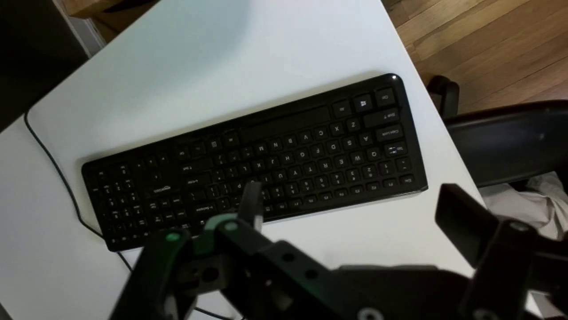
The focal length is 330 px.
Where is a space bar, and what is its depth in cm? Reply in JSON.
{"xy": [286, 125], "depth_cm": 38.5}
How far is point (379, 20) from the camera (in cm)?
35.1
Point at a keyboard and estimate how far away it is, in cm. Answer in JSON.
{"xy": [328, 148], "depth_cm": 37.8}
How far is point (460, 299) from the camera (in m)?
0.077
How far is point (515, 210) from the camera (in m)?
0.527
